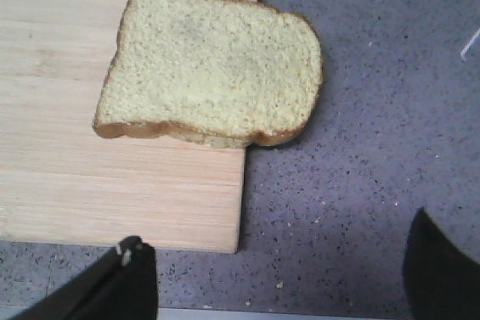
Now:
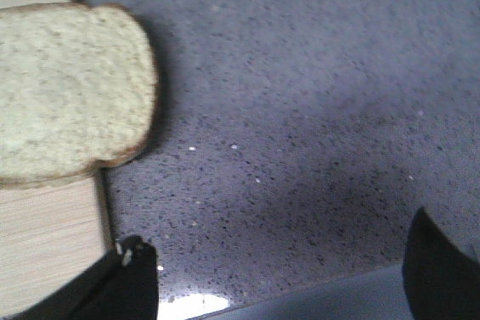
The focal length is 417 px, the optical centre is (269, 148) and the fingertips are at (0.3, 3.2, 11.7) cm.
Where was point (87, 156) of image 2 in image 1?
[252, 126]
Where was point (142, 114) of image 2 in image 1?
[304, 106]
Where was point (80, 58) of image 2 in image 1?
[263, 47]
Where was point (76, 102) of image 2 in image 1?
[253, 81]
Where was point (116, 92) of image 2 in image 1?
[287, 82]
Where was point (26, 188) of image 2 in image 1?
[189, 141]
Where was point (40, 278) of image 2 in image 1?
[176, 221]
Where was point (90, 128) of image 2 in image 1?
[260, 105]
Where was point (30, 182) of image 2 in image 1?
[200, 133]
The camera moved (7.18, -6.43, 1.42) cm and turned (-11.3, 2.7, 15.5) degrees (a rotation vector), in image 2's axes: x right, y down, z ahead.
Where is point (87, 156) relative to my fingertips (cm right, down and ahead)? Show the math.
Same point in image 1: (252, 126)
Lens distortion: small
Corrected for the turn = (252, 126) rotated by (11.3, -2.7, -15.5) degrees = (215, 51)
Parallax in x = 215 - 87 = 128 px
Pixels from centre = 215 - 269 = -54 px
Depth = (focal length * move right - pixels from centre * move ahead) / parallax = (417 * 7.18 - (-54) * 1.42) / 128 = (2994.06 - (-76.68)) / 128 = 3070.74 / 128 = 24.0 cm
Right of the camera = (x - centre x) * depth / focal length = (87 - 269) * 24.0 / 417 = -10.5 cm
Down from the camera = (y - centre y) * depth / focal length = (156 - 148) * 24.0 / 417 = 0.5 cm
Offset = (right, down, depth) - fingertips = (-10.5, 0.5, 24.0) - (0.3, 3.2, 11.7) = (-10.8, -2.7, 12.3) cm
Is that point where the fingertips would close? no
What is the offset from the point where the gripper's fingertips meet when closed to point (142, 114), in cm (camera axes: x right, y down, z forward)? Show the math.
Same point in image 1: (304, 106)
Lens distortion: small
Corrected for the turn = (304, 106) rotated by (11.3, -2.7, -15.5) degrees = (261, 16)
Parallax in x = 261 - 142 = 119 px
Pixels from centre = 261 - 269 = -8 px
Depth = (focal length * move right - pixels from centre * move ahead) / parallax = (417 * 7.18 - (-8) * 1.42) / 119 = (2994.06 - (-11.36)) / 119 = 3005.42 / 119 = 25.3 cm
Right of the camera = (x - centre x) * depth / focal length = (142 - 269) * 25.3 / 417 = -7.7 cm
Down from the camera = (y - centre y) * depth / focal length = (114 - 148) * 25.3 / 417 = -2.1 cm
Offset = (right, down, depth) - fingertips = (-7.7, -2.1, 25.3) - (0.3, 3.2, 11.7) = (-8.0, -5.3, 13.6) cm
Is that point where the fingertips would close? no
